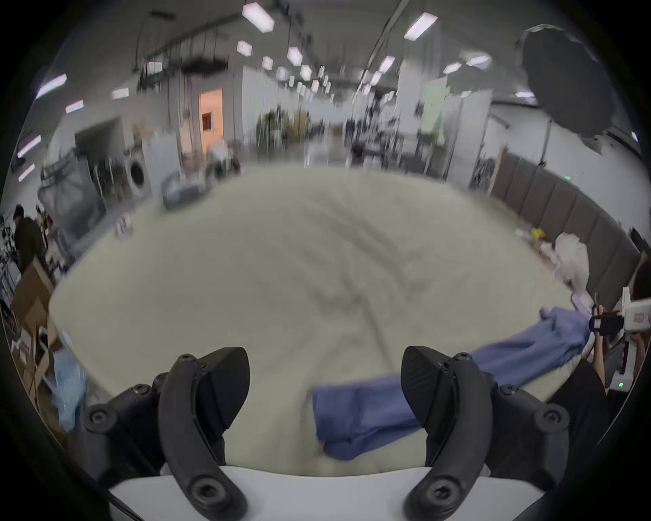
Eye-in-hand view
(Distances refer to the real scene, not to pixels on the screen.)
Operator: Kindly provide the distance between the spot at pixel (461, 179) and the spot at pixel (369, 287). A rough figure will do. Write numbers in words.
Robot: three hundred thirty-two centimetres
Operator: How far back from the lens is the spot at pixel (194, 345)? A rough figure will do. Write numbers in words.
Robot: twenty-one centimetres
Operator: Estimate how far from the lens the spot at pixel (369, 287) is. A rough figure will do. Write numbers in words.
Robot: thirty-one centimetres
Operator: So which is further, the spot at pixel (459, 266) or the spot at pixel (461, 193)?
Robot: the spot at pixel (461, 193)
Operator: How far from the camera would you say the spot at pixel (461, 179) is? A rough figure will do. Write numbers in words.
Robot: two hundred forty-five centimetres
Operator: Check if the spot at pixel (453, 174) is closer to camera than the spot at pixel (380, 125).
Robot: yes
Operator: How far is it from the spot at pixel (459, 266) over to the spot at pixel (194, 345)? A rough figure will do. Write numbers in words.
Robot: fifty-two centimetres
